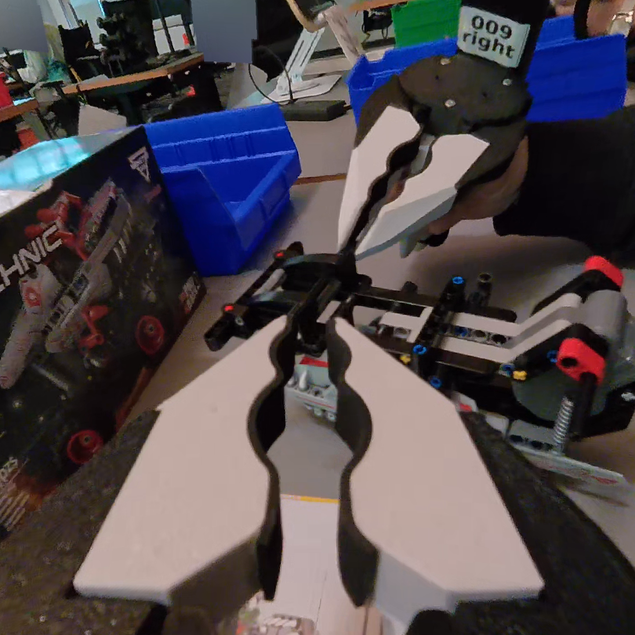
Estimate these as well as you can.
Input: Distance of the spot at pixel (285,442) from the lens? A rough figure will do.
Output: 26 cm
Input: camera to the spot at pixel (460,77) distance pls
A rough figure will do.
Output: 30 cm
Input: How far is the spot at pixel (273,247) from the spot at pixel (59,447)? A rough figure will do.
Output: 29 cm
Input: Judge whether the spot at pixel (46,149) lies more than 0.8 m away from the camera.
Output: no
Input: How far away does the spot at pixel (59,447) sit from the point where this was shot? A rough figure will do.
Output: 24 cm
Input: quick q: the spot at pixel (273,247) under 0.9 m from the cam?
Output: yes
